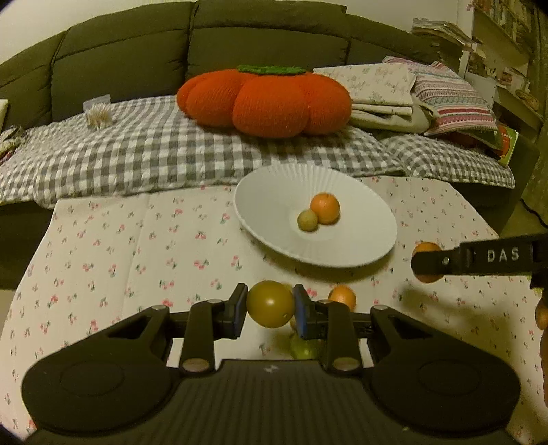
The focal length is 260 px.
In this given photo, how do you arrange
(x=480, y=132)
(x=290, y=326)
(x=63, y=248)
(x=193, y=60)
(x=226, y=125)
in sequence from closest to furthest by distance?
(x=290, y=326) < (x=63, y=248) < (x=226, y=125) < (x=480, y=132) < (x=193, y=60)

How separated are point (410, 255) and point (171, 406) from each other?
0.335 metres

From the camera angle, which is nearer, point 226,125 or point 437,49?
point 226,125

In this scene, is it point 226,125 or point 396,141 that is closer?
point 226,125

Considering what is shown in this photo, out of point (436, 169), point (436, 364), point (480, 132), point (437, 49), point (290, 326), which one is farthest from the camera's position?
point (437, 49)

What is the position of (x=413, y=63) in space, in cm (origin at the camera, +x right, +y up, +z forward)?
(48.4, 56.2, 62.5)

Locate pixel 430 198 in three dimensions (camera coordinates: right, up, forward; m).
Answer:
(0.303, 0.059, 0.414)

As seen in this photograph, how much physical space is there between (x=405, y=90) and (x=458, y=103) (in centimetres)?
18.4

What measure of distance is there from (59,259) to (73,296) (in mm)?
78

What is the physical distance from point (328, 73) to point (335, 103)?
37.6cm

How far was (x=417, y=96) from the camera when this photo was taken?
57.8cm

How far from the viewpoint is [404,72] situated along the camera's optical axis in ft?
1.820

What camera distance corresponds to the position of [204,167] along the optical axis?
382 millimetres

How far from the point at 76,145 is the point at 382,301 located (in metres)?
0.559

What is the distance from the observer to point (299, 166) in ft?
1.253

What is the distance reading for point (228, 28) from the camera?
67.0 centimetres

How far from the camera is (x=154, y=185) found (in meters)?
0.364

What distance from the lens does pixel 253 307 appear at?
0.439 feet

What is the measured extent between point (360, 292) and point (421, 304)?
7.6cm

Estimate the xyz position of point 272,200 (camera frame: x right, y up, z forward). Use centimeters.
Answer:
(0.3, 4.0, 33.9)

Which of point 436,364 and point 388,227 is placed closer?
point 436,364

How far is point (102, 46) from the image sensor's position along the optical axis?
0.580 m

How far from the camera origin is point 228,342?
0.210 meters
